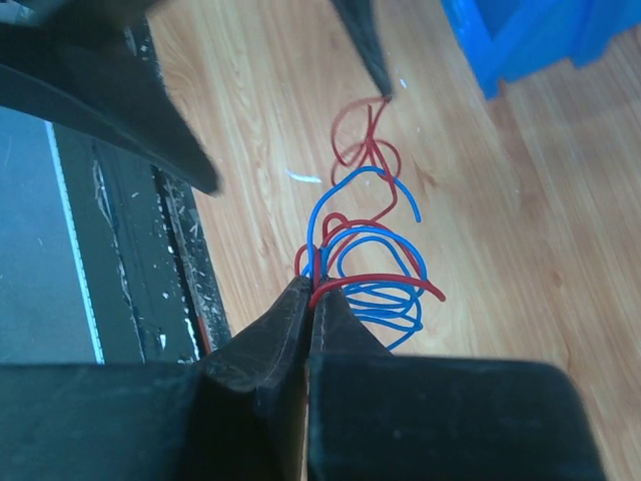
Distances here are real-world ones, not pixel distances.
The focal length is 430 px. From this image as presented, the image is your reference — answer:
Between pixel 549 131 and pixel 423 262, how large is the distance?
0.12 m

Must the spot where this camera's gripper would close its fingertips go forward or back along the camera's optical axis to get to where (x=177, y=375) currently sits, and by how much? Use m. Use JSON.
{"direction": "back", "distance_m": 0.113}

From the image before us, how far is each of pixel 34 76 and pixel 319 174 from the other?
9.18 inches

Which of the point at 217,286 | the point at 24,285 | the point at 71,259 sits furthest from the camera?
the point at 24,285

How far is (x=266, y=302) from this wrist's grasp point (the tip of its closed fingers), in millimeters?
224

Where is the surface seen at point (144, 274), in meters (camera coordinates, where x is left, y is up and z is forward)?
(0.171, -0.033, 0.420)

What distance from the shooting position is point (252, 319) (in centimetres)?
37.3

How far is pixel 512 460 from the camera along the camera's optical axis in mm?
29

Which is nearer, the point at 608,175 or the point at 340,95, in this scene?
the point at 608,175

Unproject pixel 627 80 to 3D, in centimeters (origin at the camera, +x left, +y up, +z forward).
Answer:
(-19.2, 10.0, 26.1)

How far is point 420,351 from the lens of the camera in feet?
1.02

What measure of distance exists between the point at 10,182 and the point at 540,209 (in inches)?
22.11

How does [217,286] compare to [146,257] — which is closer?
[217,286]

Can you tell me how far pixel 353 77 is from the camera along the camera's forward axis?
0.34 metres

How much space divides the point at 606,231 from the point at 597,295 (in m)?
0.04

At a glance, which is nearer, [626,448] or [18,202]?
[626,448]

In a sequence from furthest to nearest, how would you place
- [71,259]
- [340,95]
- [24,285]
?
[24,285], [71,259], [340,95]

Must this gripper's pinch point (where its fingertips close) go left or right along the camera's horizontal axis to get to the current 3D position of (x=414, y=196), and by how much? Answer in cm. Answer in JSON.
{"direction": "right", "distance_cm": 7.3}

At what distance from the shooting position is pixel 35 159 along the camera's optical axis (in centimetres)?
48.9

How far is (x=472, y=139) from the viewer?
299 millimetres

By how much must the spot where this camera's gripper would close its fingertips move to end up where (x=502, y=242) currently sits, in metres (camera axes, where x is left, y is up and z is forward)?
(-0.128, 0.016, 0.141)

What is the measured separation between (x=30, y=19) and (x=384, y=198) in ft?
0.78

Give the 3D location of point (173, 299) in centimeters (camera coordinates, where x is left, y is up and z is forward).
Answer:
(13.7, -5.5, 40.5)

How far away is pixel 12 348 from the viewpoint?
19.63 inches

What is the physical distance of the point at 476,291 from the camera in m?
0.30

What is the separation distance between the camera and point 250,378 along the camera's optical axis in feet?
0.22

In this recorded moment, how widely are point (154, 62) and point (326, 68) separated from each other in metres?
0.19
